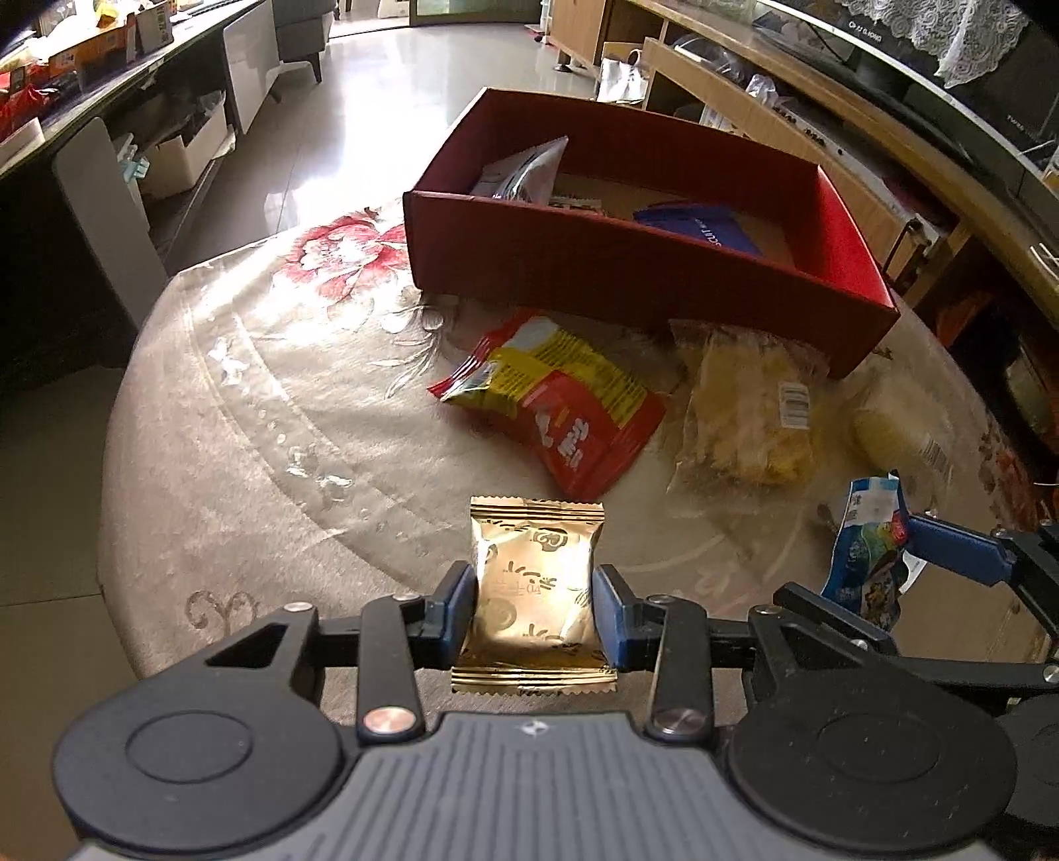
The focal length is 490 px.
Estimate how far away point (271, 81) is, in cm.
88.7
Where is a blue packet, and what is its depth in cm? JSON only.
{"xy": [869, 572], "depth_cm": 13.9}
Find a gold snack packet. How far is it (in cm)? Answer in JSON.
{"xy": [531, 638], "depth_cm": 13.0}
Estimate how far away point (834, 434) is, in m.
0.249
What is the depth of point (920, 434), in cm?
20.7
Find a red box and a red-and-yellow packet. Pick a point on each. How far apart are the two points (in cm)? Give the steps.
Red box: at (821, 291), depth ≈ 21.3 cm
Red-and-yellow packet: at (549, 390), depth ≈ 21.0 cm
Difference in the image plane ≈ 15.3 cm
Depth difference = 21.3 − 21.0 = 0.3 cm
Straight-line distance = √(difference in the image plane² + depth difference²) = √(15.3² + 0.3²) = 15.3 cm
